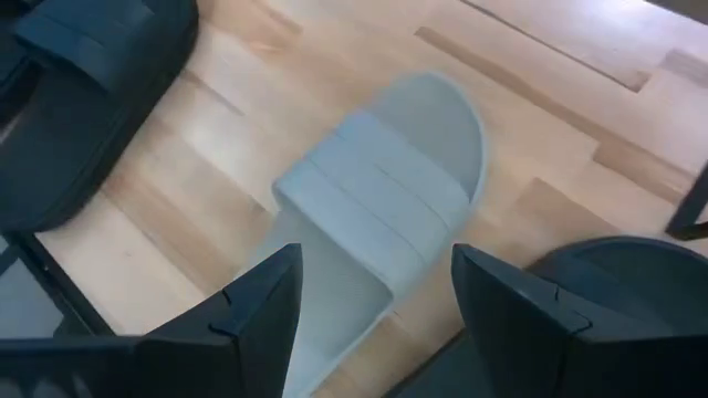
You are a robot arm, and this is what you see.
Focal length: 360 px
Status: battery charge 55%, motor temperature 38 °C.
(1) Relative to the camera, is the spot at pixel <186, 127> farther off than the spot at pixel <445, 336>?
Solution: Yes.
(2) From the camera, how far is the grey slide at <376, 210>?
Solution: Approx. 19.8 cm.
(3) I'd like the distance from the camera to the spot at pixel <472, 303>.
Solution: Approx. 9.2 cm.
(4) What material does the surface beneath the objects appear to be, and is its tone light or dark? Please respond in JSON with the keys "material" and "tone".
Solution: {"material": "wood", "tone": "light"}
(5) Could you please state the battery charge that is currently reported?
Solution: The reported battery charge is 55%.
(6) How far away does the spot at pixel <267, 249> sit from the point where this was shot?
Solution: Approx. 26.0 cm.
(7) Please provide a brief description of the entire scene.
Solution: A pale grey slide sandal with a wide strap lies on a light wooden surface near the centre of the view. A dark slide is partly visible at the upper left, and another dark, rounded object that resembles a sole is at the lower right. Two black gripper fingers extend into the view from the bottom edge.
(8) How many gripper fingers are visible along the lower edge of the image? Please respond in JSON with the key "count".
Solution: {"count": 2}
